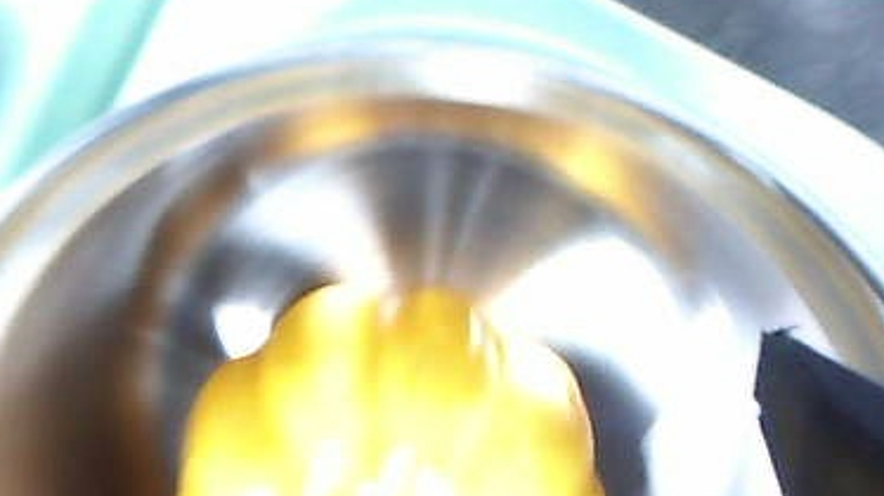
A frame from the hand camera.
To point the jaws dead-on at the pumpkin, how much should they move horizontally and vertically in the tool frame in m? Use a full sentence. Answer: For a straight-on approach to the pumpkin, shift the end effector 0.004 m right and 0.048 m down.
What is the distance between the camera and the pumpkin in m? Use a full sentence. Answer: From where the picture was taken, the pumpkin is about 0.173 m away.
